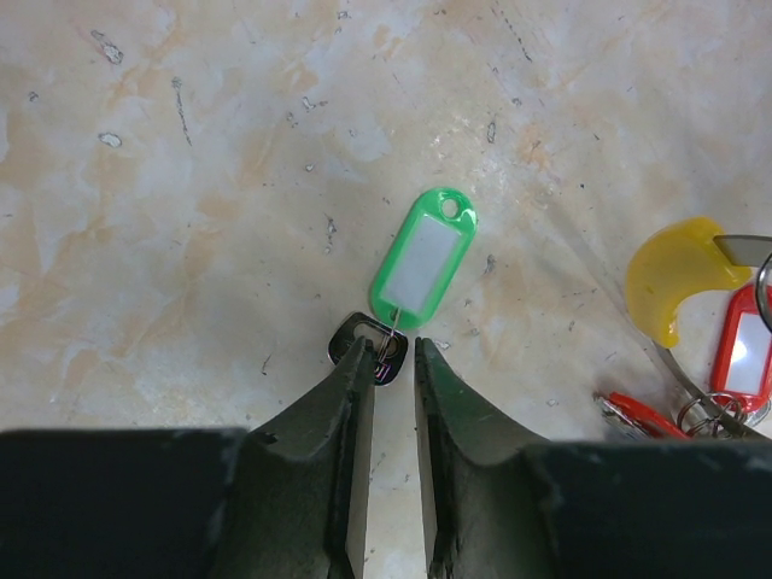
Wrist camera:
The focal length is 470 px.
Question: If the yellow tag at x=690, y=258 is nudged a bit to the right in the camera view, does the horizontal gap between it and the green tag at x=432, y=241 shrink?
Answer: no

Question: Compared with the green tag at x=432, y=241, which side edge of the frame is the yellow tag at x=690, y=258 closer to, right or left?
Answer: right

